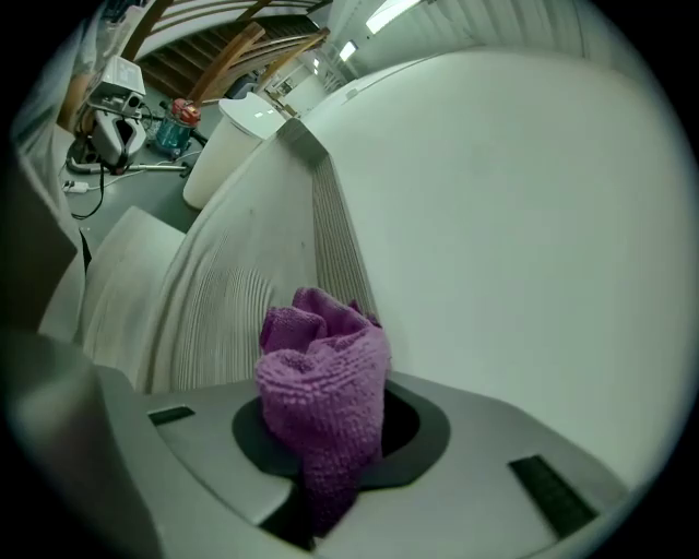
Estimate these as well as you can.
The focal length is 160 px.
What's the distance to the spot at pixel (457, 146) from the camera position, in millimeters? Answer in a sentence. Measured from the camera, the spot at pixel (457, 146) is 167 millimeters away.
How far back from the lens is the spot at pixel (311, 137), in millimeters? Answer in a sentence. From where the picture was taken, the spot at pixel (311, 137) is about 299 millimeters away.
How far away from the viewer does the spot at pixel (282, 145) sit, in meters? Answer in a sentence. Relative to the camera, the spot at pixel (282, 145) sits at a depth of 0.275 meters.
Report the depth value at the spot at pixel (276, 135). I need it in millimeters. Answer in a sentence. The z-distance from the camera to the spot at pixel (276, 135) is 270 millimeters.
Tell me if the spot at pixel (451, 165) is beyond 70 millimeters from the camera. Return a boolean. true
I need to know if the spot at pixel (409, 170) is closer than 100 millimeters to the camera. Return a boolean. false
